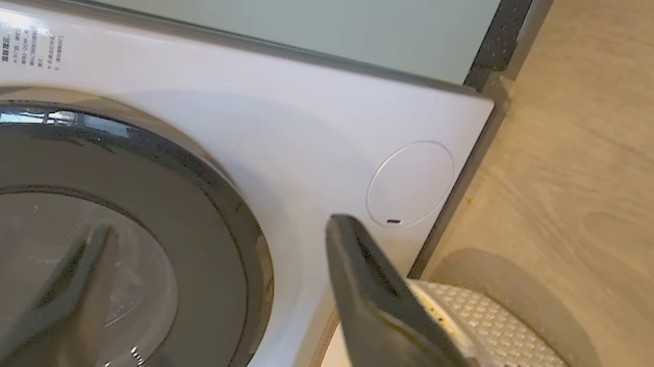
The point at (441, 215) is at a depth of 66.5 centimeters.
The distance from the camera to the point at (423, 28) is 50.9 centimeters.
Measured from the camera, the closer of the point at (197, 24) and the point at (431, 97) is the point at (197, 24).
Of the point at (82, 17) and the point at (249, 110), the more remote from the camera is the point at (249, 110).
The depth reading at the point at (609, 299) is 50.8 centimeters.
